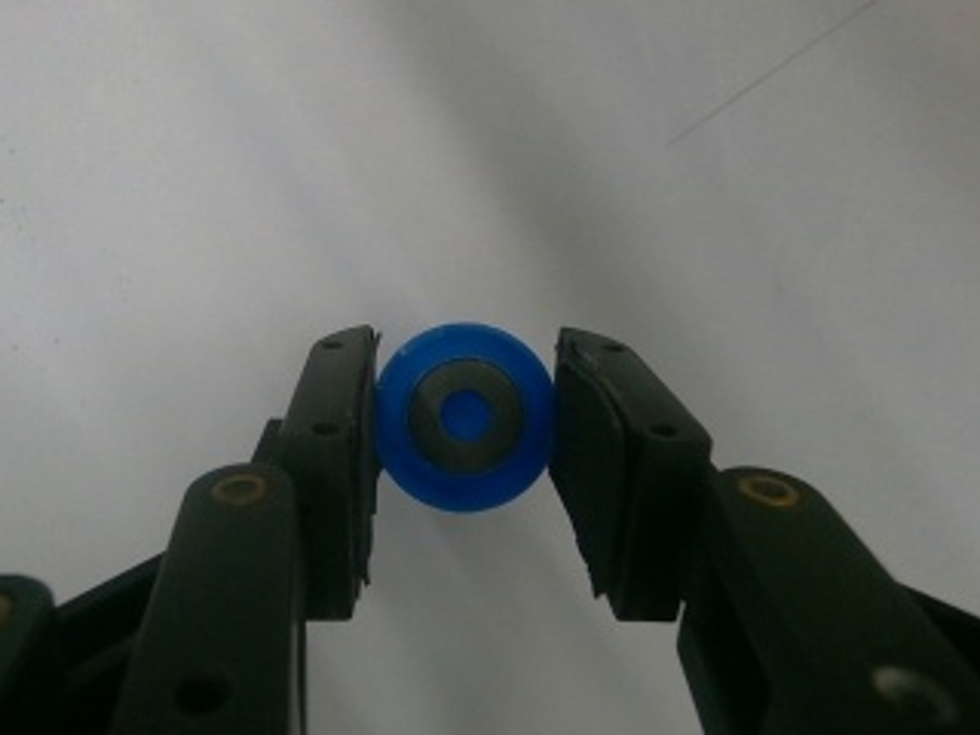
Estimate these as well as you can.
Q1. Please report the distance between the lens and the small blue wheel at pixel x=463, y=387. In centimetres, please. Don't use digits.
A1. nine centimetres

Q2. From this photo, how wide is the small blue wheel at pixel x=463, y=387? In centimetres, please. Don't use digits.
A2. two centimetres

